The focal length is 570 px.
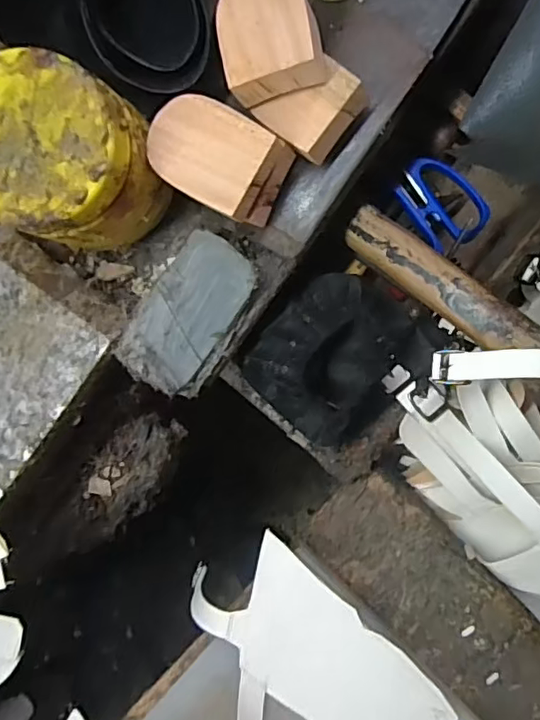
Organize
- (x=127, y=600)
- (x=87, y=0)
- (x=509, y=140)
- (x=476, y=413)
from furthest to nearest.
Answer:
(x=127, y=600)
(x=476, y=413)
(x=87, y=0)
(x=509, y=140)

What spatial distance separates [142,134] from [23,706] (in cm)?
107.7

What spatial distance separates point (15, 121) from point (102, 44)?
3.07 inches

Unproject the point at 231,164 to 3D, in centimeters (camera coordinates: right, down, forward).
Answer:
(-2.0, -11.3, 32.5)

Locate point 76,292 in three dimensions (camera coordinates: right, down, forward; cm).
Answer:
(-12.0, -4.6, 38.4)

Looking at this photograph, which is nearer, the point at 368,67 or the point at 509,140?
the point at 509,140

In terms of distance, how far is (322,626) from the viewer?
1.433 feet

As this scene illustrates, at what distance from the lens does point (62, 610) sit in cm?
111.1

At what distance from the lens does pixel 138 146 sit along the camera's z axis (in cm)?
32.8

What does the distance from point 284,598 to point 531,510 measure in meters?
0.196

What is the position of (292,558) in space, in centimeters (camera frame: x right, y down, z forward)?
(2.1, 14.8, 44.4)

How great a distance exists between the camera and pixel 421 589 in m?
0.447

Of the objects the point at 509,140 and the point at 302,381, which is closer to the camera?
the point at 509,140

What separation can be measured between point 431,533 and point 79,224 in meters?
0.341

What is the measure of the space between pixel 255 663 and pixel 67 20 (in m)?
0.453

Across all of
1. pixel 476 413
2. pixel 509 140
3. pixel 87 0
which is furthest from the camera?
pixel 476 413

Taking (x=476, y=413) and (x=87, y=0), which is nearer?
(x=87, y=0)

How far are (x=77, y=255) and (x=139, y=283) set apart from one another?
48mm

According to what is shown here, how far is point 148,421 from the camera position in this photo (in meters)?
0.475

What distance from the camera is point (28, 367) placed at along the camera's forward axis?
0.389 metres

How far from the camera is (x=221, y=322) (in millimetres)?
380

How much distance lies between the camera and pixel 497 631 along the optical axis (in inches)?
16.87

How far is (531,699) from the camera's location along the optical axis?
16.42 inches
